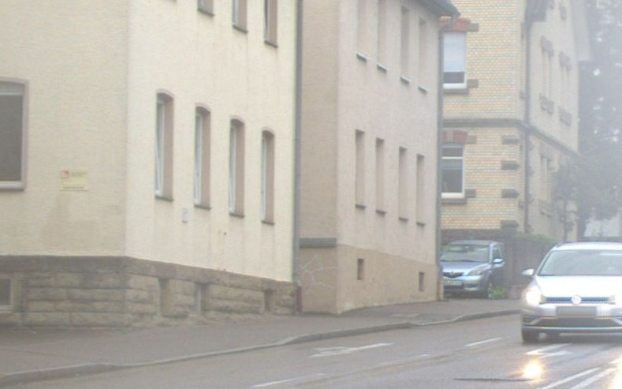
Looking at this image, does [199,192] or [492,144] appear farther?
[492,144]

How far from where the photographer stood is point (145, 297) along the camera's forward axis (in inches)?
1543

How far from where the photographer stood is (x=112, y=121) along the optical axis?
129ft

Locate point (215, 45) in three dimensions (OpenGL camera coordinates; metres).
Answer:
(-1.49, 2.31, -42.42)

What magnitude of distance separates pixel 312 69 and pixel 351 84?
13.5ft

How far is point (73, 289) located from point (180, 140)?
3.01 metres

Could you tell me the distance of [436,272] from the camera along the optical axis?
194 feet

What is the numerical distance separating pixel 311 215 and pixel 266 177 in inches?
123

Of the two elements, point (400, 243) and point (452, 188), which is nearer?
point (400, 243)

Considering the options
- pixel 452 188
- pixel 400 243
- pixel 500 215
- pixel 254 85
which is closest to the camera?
pixel 254 85

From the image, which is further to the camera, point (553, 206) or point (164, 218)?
point (553, 206)

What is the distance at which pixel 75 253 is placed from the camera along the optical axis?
39.5 m

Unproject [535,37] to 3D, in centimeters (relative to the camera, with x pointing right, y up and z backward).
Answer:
(618, 429, -7425)

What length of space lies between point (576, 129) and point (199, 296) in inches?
1562

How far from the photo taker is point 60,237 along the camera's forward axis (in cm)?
3952

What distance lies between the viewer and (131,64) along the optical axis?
129ft

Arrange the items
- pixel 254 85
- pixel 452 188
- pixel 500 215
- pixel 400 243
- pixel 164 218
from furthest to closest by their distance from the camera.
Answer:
pixel 500 215 > pixel 452 188 > pixel 400 243 > pixel 254 85 > pixel 164 218

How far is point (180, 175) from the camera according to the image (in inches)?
1610

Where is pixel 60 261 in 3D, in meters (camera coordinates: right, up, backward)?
(-3.64, -0.97, -39.43)

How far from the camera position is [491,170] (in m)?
74.3

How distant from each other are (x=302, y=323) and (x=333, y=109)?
30.4 feet

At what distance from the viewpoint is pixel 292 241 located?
47.2 m

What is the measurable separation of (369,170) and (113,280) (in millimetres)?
14414
